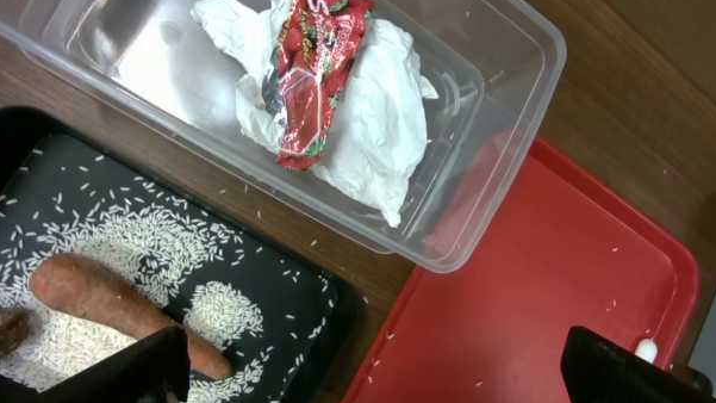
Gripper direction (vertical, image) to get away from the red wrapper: down.
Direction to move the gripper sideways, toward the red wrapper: left.
